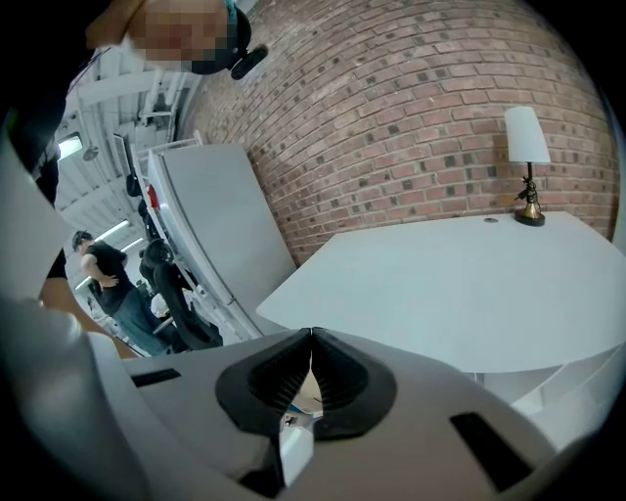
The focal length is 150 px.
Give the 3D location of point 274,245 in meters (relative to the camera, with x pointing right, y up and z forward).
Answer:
(-0.258, 0.041, 0.963)

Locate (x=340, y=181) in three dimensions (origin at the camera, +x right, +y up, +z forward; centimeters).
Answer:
(13.8, 35.0, 69.5)

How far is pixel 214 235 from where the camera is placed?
0.658 m

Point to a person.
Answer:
(103, 270)

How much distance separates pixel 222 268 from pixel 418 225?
0.945m

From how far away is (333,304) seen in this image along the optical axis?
0.363 metres

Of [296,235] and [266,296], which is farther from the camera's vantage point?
[296,235]

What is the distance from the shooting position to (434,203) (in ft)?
1.707

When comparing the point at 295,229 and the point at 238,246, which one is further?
the point at 295,229

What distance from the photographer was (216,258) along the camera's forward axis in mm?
659

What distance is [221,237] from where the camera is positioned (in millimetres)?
686

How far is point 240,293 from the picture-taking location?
0.741m

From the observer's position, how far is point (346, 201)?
732mm

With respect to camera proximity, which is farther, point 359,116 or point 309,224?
point 309,224

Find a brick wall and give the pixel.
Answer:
[411, 109]

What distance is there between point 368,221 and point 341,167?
0.300 m

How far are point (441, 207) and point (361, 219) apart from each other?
1.262 ft

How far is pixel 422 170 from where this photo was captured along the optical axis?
1.602ft

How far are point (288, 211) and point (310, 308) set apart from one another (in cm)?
74.2
